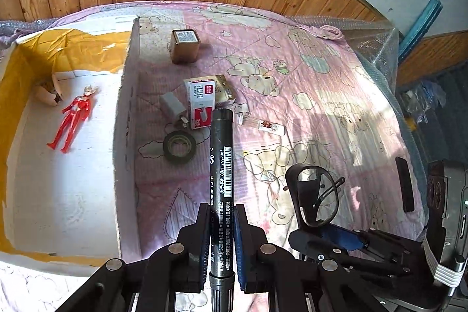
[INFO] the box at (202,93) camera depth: 28 cm
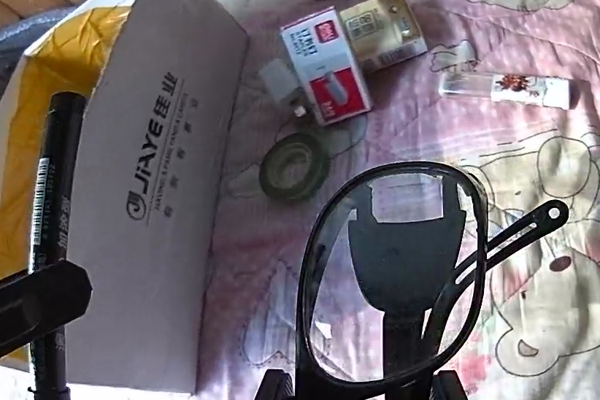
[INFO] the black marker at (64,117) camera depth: 12 cm
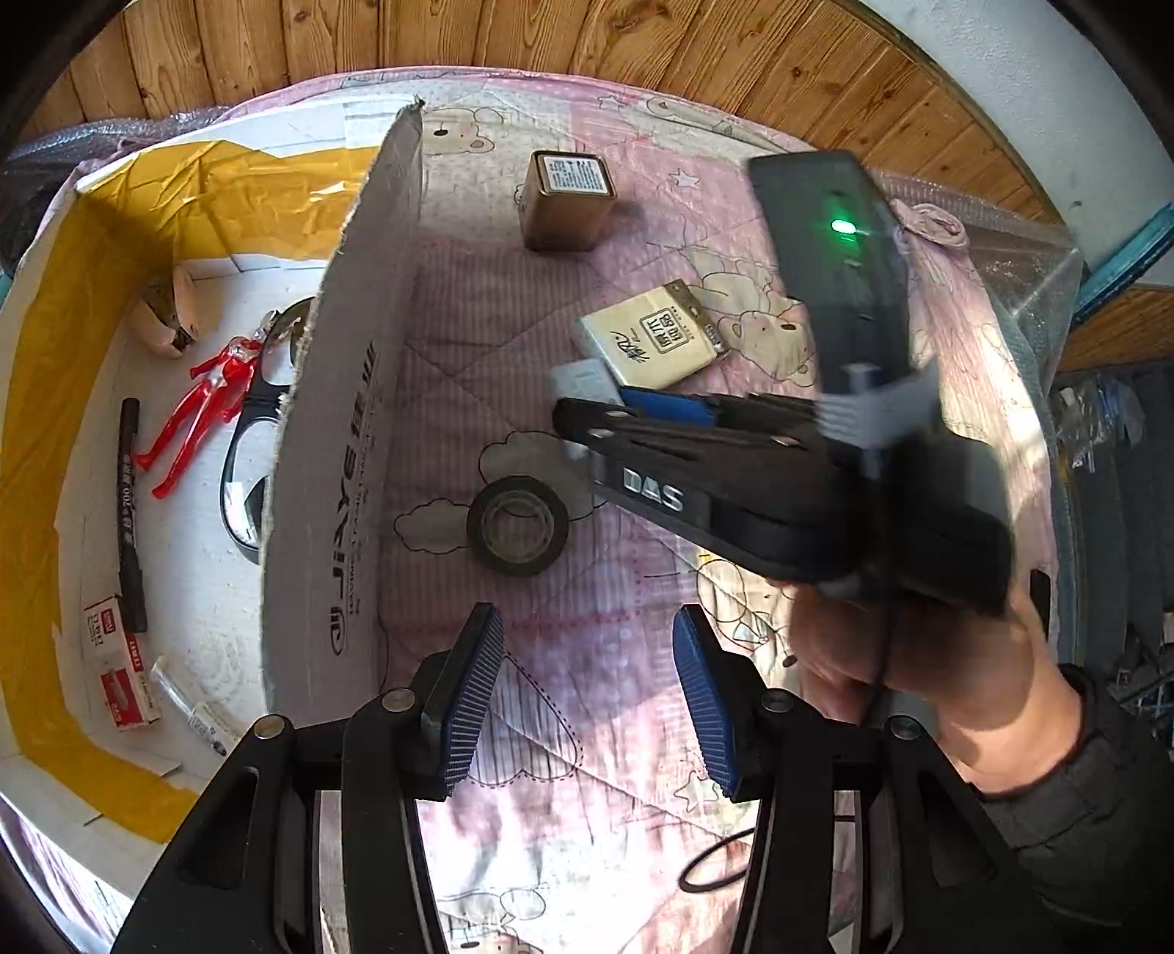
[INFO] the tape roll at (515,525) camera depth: 21 cm
